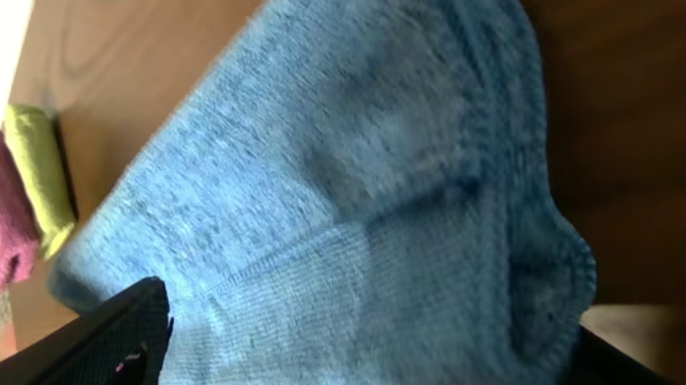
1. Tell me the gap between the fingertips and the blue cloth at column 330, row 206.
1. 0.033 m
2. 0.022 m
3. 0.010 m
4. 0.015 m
1
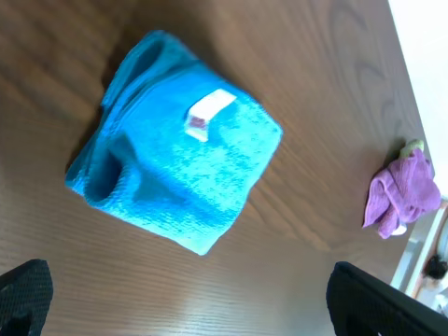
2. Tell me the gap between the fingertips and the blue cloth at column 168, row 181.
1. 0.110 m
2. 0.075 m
1
